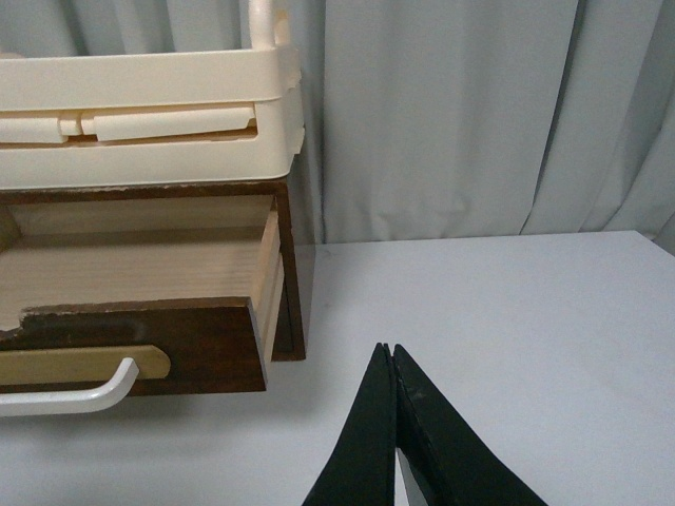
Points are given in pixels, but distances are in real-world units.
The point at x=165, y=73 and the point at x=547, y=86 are 51.5cm apart.
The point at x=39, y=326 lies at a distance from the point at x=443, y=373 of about 38.6cm.
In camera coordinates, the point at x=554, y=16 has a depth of 53.8cm.
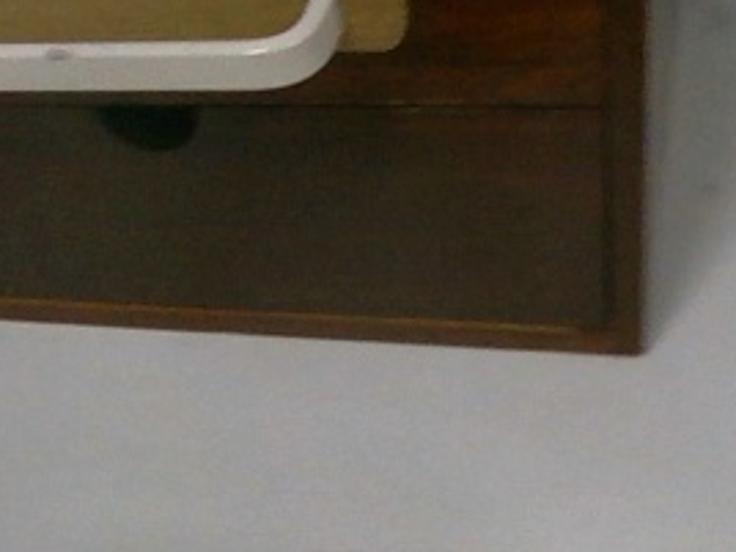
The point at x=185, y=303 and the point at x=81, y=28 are 13.8cm apart.
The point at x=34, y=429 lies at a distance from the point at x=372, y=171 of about 18.7cm.
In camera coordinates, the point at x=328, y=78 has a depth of 36.6cm.
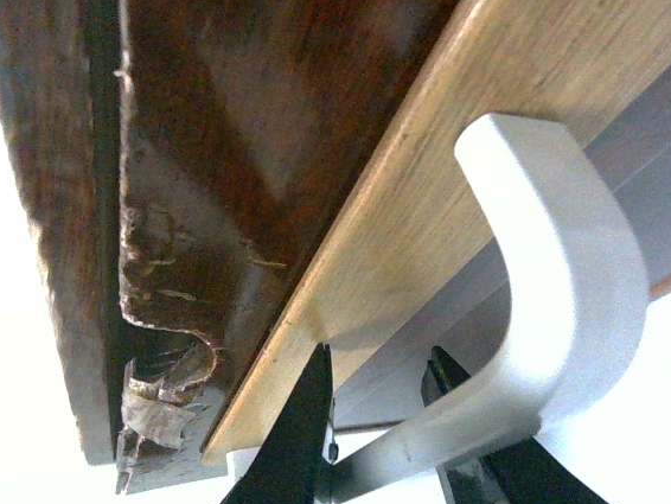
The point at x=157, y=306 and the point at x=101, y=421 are 7.1cm apart.
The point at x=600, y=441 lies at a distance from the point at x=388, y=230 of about 21.1cm.
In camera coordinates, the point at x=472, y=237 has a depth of 7.5cm.
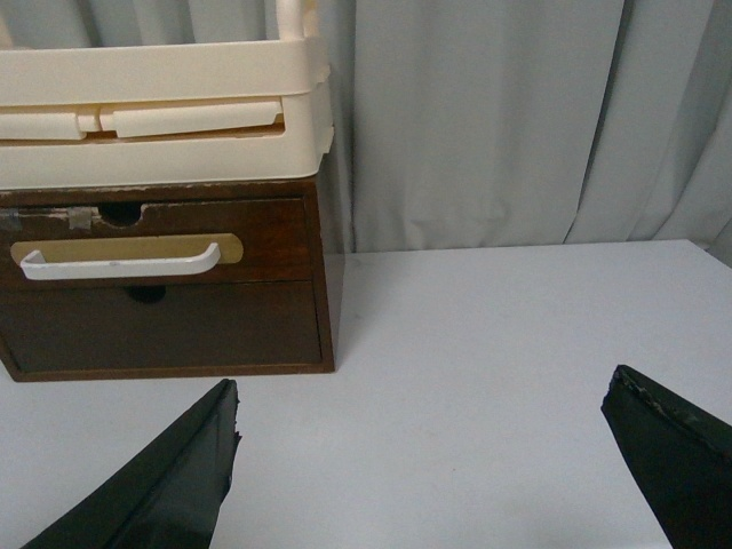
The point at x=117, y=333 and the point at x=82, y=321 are 3.4cm apart.
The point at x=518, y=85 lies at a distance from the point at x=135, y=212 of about 49.4cm.
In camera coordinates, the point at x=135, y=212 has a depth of 39.8cm.
